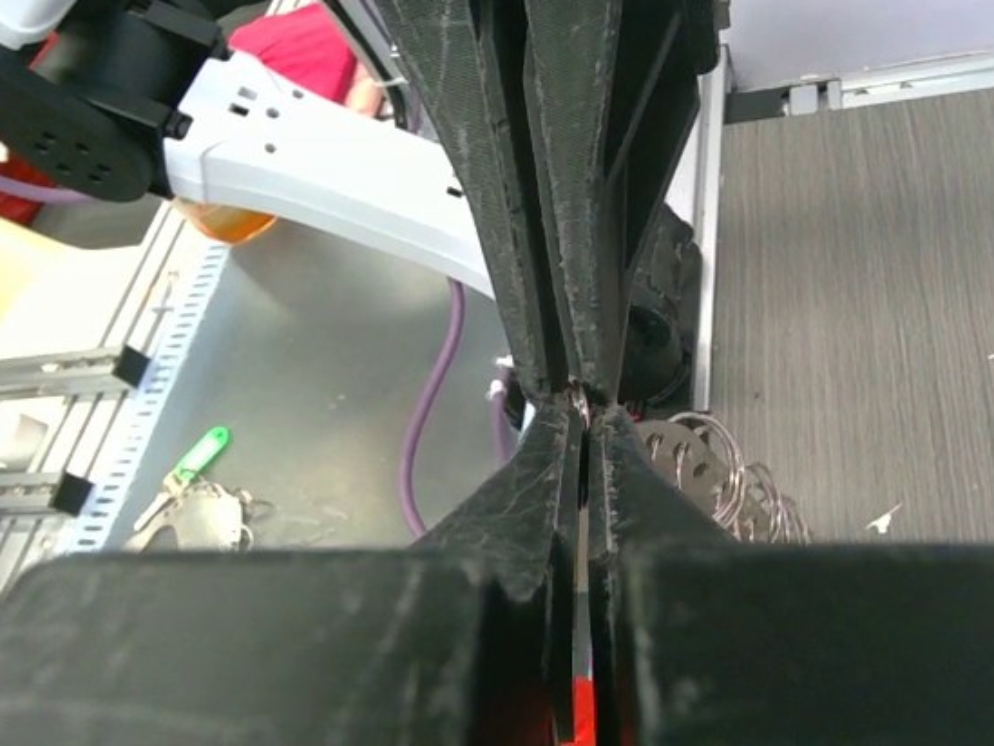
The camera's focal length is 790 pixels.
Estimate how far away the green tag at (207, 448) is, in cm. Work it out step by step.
Physical span: about 5.0 cm
Endpoints: (178, 478), (226, 430)
Span in the image = sqrt((226 - 178)^2 + (478 - 430)^2) = 68 px
Depth = focal length * physical span / span in the image = 790 * 5.0 / 68 = 58.1 cm
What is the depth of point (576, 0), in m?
0.121
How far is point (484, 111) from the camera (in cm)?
12.9
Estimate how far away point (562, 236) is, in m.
0.134
